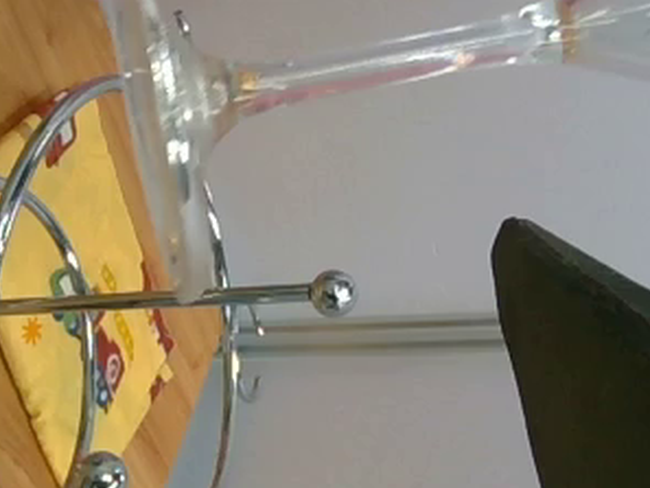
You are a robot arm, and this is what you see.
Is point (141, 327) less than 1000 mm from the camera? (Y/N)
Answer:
Y
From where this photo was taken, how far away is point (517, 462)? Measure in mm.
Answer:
806 mm
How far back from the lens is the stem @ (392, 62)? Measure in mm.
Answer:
156 mm
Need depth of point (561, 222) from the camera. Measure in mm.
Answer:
850 mm
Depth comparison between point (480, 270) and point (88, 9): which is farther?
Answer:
Point (480, 270)
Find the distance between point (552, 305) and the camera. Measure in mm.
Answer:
125 mm
